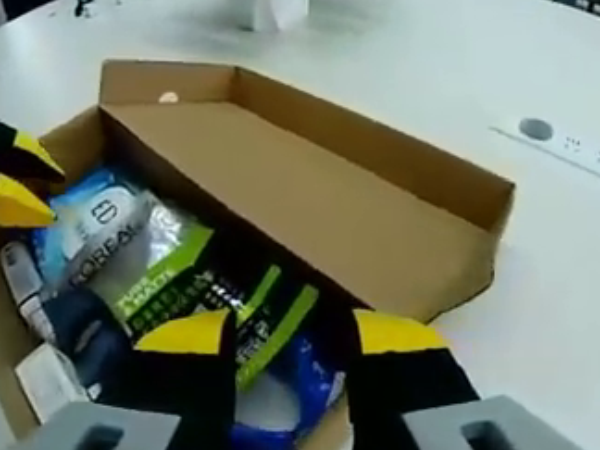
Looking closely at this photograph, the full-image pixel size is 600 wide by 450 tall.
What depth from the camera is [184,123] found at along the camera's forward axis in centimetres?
30.1

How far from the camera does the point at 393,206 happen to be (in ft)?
0.851

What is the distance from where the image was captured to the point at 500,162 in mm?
330

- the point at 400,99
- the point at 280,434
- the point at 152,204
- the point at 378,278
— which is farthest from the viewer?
the point at 400,99

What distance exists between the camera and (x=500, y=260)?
0.859 feet

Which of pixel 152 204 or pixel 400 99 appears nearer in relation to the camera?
pixel 152 204

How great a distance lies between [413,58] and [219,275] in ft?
1.398

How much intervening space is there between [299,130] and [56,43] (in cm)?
75.6

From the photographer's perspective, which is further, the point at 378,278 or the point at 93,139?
the point at 93,139

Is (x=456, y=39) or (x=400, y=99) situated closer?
(x=400, y=99)

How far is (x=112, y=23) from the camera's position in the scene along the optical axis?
2.457 feet

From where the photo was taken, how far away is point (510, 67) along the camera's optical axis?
1.472 ft

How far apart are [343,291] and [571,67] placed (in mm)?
533

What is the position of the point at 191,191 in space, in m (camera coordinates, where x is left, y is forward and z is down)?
(0.063, 0.223, -0.018)

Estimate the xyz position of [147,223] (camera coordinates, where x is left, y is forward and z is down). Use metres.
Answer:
(0.100, 0.244, 0.002)

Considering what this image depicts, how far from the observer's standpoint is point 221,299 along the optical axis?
0.191m

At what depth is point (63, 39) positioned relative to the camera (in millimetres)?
726

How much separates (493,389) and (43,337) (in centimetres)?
28.5

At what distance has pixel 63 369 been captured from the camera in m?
0.166

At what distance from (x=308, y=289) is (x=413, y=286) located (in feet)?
0.159

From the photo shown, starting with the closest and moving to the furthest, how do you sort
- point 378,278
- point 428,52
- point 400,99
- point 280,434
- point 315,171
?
1. point 280,434
2. point 378,278
3. point 315,171
4. point 400,99
5. point 428,52

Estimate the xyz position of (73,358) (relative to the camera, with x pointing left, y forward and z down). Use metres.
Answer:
(0.125, 0.187, 0.083)

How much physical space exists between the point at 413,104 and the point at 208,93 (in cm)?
22.4
